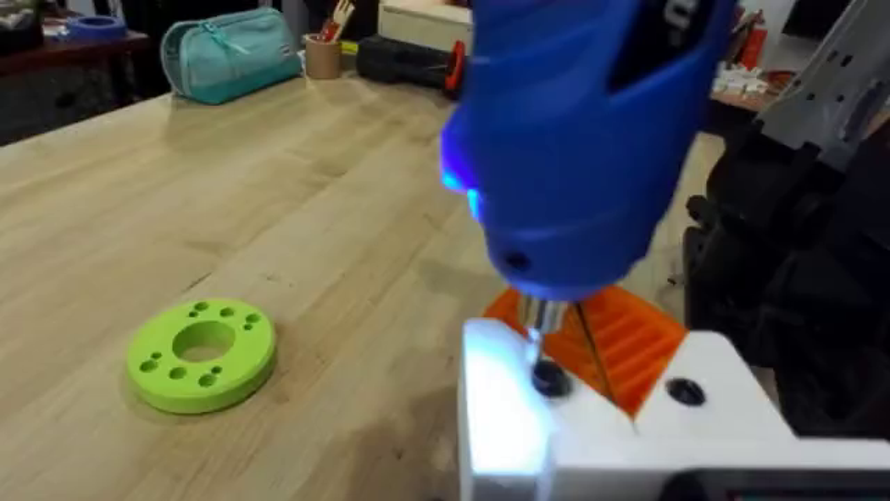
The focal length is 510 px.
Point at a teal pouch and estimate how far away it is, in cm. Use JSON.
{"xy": [227, 53], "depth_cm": 70.1}
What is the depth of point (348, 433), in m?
0.313
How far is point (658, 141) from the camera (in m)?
0.086
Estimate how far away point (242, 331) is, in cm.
34.3
